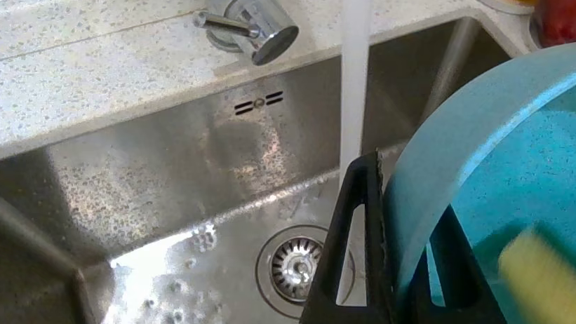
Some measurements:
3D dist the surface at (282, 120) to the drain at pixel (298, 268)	18.0 centimetres.
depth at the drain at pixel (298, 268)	54.5 centimetres.
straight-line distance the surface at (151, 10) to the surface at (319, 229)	30.5 centimetres.
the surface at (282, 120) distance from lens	48.6 centimetres.
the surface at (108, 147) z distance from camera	41.7 centimetres.
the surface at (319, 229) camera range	57.0 centimetres.
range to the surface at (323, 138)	52.9 centimetres.
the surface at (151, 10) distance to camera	47.8 centimetres.
